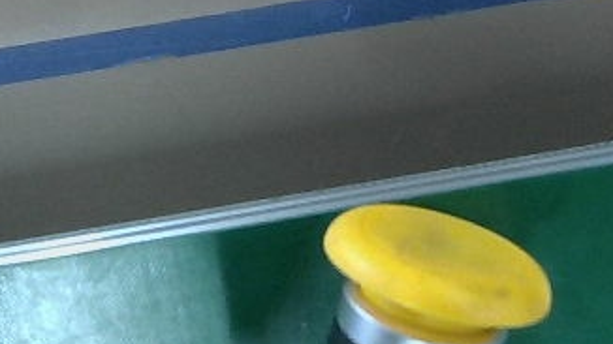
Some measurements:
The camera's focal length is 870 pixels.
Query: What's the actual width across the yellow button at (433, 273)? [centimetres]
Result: 2.4
